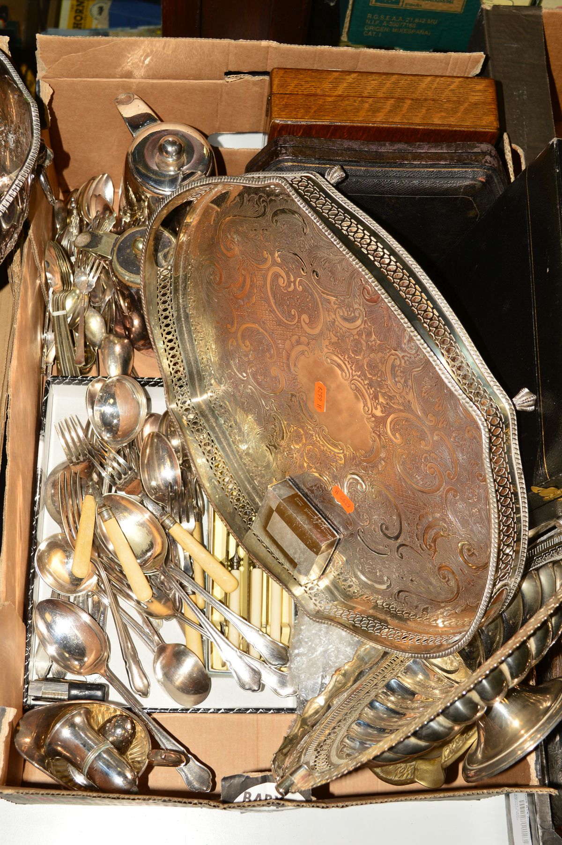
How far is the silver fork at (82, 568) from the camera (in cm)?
81.5
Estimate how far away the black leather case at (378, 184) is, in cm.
80.2
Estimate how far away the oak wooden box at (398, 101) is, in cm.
80.9
